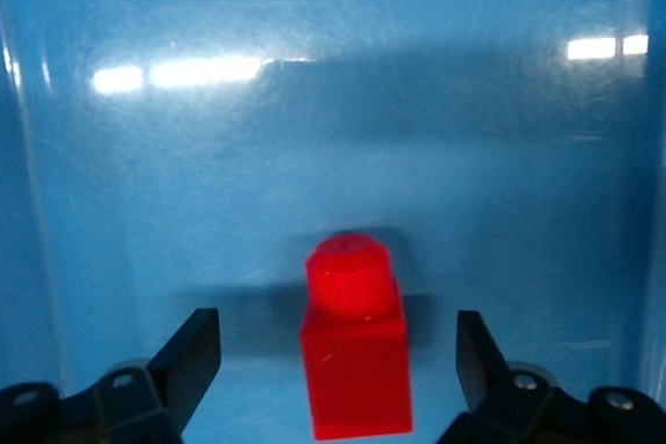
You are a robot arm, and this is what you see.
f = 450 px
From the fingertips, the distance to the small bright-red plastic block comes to 1.4 inches.
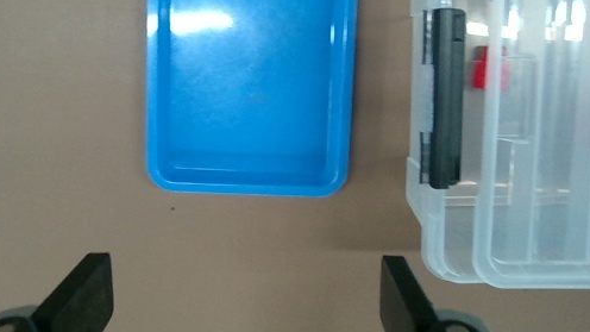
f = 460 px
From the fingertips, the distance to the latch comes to 13.5 inches.
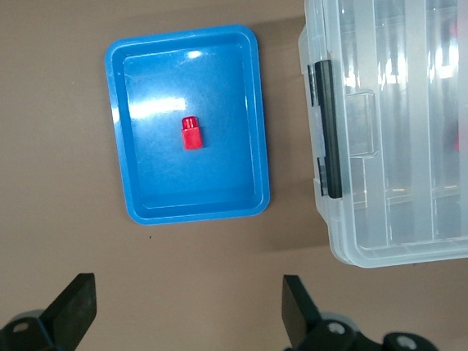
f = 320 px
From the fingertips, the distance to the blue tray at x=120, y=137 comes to 17.7 inches.
